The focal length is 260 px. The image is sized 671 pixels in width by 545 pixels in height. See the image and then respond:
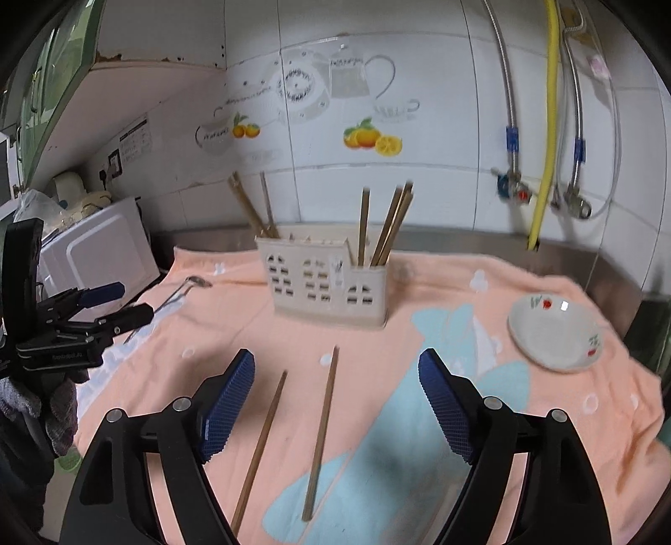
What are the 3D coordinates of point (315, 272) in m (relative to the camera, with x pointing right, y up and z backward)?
(-0.027, 0.018, -0.360)

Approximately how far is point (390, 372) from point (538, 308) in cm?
29.5

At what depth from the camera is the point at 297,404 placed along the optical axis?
0.286 metres

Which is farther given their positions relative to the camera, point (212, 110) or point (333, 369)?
point (212, 110)

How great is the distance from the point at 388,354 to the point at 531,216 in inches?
14.23

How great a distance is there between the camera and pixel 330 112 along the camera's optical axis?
0.369 meters

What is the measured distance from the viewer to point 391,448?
0.226 metres

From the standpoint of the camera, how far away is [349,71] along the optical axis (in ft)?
1.047

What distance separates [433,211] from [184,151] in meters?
0.558

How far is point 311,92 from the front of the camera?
13.94 inches

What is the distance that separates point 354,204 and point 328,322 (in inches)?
8.46

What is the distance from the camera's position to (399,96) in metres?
0.325

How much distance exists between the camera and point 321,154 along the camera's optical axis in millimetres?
417

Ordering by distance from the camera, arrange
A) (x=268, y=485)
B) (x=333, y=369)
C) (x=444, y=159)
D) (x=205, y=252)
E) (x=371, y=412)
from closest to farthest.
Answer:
(x=268, y=485), (x=371, y=412), (x=333, y=369), (x=444, y=159), (x=205, y=252)

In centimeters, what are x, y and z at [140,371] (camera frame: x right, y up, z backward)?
(-32.5, -14.5, -32.3)

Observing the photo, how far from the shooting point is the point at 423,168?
0.384 meters

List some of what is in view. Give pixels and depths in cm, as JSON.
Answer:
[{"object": "saucer", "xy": [554, 331], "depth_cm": 30.6}]

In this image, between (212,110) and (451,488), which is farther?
(212,110)
